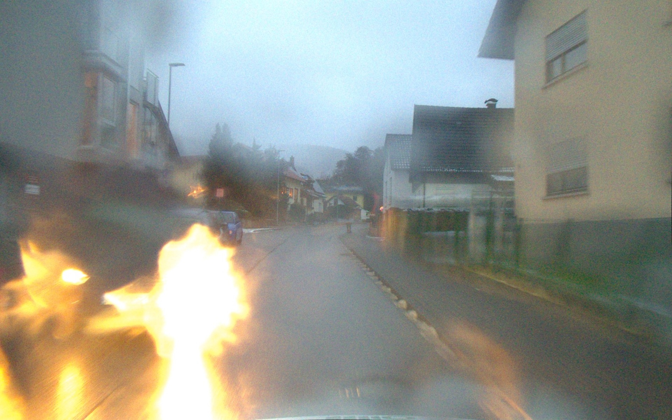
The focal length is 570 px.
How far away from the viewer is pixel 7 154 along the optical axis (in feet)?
50.7

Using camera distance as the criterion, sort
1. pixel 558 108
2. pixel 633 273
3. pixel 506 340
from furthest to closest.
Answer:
pixel 558 108
pixel 633 273
pixel 506 340

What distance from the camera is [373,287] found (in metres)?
11.2

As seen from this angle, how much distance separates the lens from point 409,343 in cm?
656

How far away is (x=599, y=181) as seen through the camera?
12.6m

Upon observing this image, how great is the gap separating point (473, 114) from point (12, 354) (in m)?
39.2

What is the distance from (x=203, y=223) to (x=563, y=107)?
31.3ft

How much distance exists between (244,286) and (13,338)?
4.73 meters

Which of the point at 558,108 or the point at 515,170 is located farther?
the point at 515,170

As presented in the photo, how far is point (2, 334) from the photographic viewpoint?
6800mm

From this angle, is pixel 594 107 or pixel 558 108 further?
pixel 558 108

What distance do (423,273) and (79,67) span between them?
12.8 meters

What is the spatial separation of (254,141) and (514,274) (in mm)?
54970

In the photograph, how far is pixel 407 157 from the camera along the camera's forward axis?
162 ft

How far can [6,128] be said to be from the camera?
48.3 ft

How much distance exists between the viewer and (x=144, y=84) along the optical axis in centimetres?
2334

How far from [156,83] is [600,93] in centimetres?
1817

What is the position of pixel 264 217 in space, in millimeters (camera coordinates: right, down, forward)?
(-8569, 1205, 62810)

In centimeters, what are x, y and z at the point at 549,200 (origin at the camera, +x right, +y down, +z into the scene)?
(543, -15, 1475)

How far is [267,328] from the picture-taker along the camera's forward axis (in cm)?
723

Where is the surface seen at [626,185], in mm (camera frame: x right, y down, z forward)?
(5897, -422, 11705)

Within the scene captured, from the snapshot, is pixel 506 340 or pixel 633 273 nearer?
pixel 506 340

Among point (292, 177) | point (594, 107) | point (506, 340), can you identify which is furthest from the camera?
point (292, 177)
